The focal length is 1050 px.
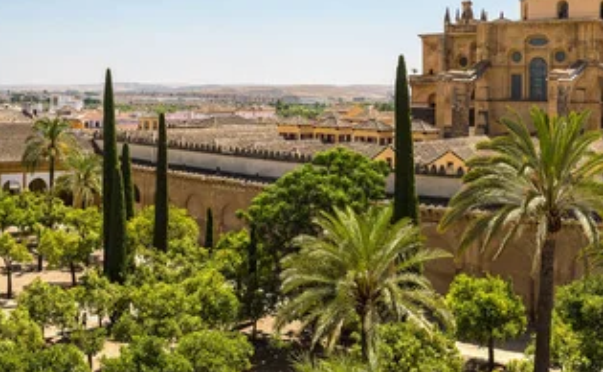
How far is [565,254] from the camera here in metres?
36.3

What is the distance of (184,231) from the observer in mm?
42744

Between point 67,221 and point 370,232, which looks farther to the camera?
point 67,221

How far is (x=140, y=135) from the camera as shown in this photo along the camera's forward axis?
215 ft

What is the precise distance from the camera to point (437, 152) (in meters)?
44.9

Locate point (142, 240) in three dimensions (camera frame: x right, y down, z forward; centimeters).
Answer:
(-622, 214, 4173)

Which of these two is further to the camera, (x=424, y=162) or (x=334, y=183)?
(x=424, y=162)

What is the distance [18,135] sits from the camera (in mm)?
76831

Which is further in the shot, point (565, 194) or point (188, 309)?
point (188, 309)

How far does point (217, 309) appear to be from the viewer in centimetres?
3001

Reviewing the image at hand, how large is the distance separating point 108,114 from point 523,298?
1817 centimetres

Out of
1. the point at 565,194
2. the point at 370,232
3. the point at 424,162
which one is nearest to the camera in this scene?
the point at 565,194

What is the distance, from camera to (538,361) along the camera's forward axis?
56.7ft

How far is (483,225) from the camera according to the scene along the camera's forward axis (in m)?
19.1

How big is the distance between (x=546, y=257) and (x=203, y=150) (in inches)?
1612

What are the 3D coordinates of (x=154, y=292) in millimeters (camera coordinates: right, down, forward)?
(-3981, 2881, 28804)

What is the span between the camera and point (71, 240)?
39.8 m

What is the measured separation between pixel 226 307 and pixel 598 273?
36.6ft

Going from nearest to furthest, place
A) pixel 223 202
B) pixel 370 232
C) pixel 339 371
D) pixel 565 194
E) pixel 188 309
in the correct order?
pixel 339 371
pixel 565 194
pixel 370 232
pixel 188 309
pixel 223 202

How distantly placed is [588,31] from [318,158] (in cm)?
2235

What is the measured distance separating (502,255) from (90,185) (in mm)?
21832

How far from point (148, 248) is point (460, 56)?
27.6 meters

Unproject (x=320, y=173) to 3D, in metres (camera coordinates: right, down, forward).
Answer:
(0.63, -0.41, 34.17)
